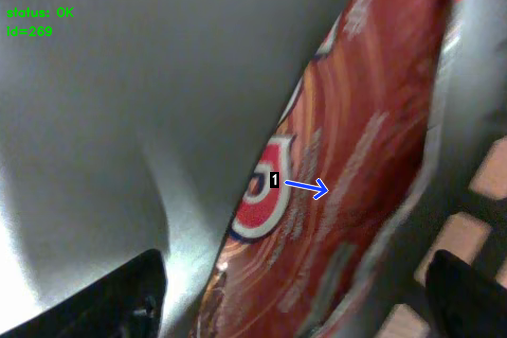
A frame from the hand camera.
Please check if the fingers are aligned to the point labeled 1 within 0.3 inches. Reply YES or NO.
NO
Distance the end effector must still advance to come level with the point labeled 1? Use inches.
Approx. 0.6 inches.
